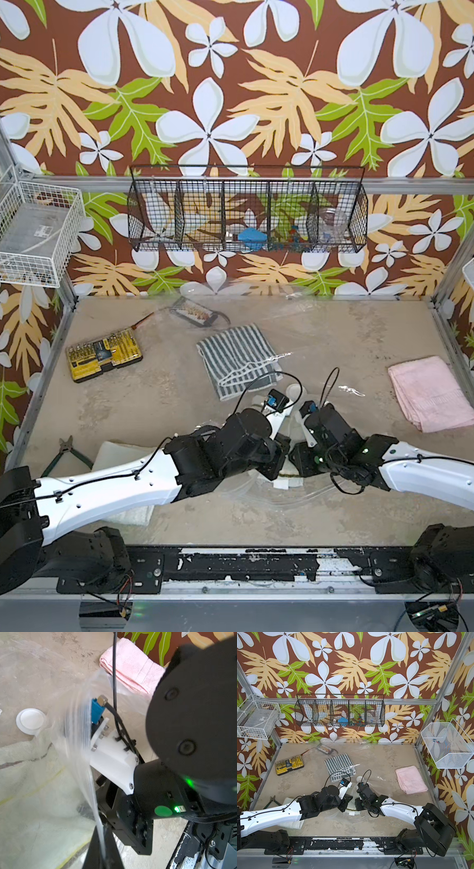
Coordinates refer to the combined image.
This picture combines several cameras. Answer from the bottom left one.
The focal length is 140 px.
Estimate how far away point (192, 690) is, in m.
0.06
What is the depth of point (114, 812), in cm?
11.9
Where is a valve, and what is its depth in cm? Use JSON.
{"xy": [31, 719], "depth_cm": 28.5}
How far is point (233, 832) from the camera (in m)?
0.33
